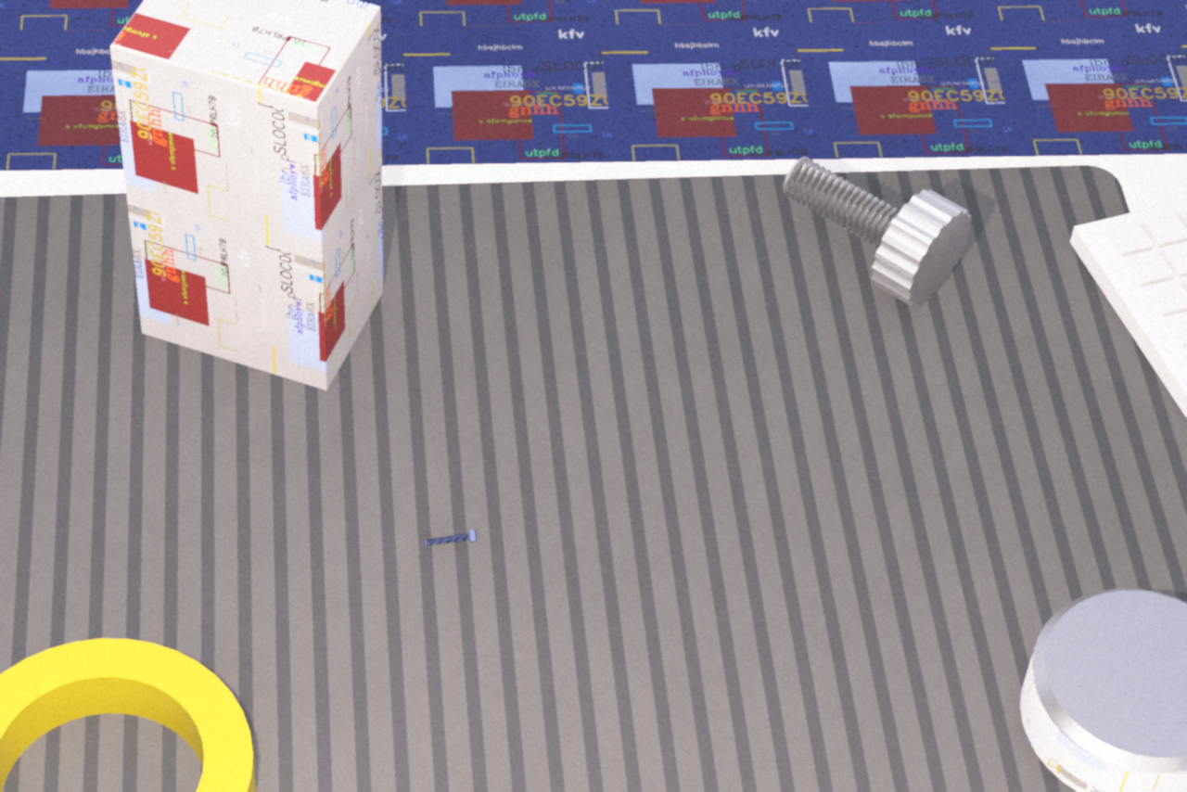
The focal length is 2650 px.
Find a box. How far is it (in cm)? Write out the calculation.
Location: (254, 176)
Edges: (127, 196), (382, 193)
Apparent size = √((382 - 127)² + (196 - 193)²) = 255 px
Physical size ≈ 10.5 cm
Distance = focal length × physical size / apparent size = 2650 × 10.5 / 255 = 109.1 cm
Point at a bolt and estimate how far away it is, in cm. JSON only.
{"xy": [452, 539], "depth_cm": 106.7}
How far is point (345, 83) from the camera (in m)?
1.021
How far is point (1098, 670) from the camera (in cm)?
100.2
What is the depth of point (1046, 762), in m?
1.008
